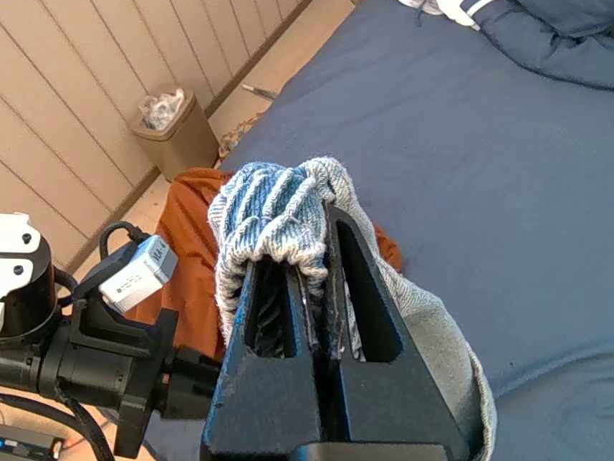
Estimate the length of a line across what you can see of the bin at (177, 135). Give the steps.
Physical size ≈ 25.4 cm
Opposite edges: (145, 151), (207, 121)
Size in pixels = √((207 - 145)² + (151 - 121)²) = 69 px
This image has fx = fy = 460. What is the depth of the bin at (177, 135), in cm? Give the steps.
Depth = focal length · physical size / size in pixels = 460 · 25.4 / 69 = 169.3 cm
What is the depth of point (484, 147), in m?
0.856
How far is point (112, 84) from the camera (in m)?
1.569
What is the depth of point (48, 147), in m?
1.464
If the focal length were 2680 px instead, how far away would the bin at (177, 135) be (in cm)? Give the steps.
Depth = focal length · physical size / size in pixels = 2680 · 25.4 / 69 = 986.6 cm
